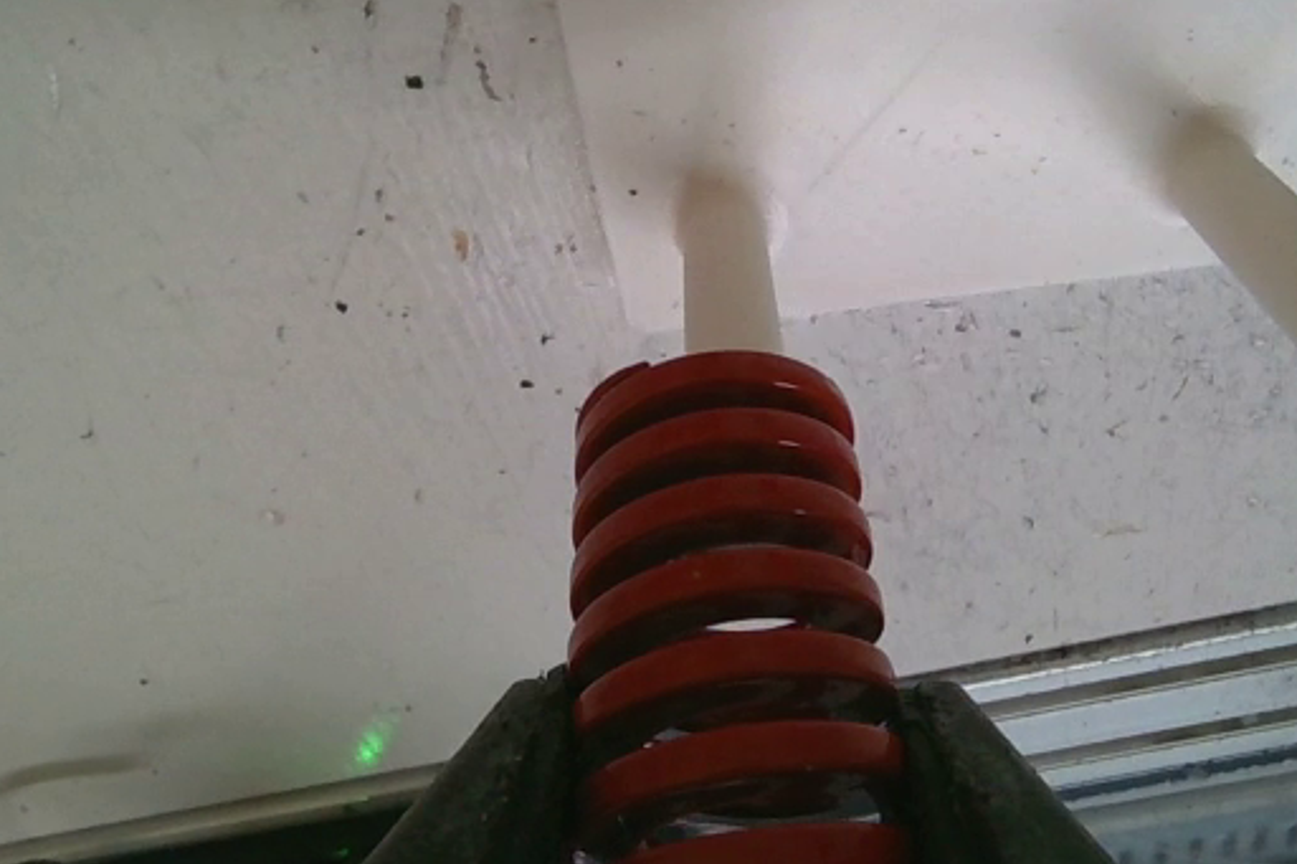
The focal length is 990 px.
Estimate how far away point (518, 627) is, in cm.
24.8
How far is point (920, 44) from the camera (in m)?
0.159
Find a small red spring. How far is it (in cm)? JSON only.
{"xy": [740, 852], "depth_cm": 7.0}
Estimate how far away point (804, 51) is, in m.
0.160
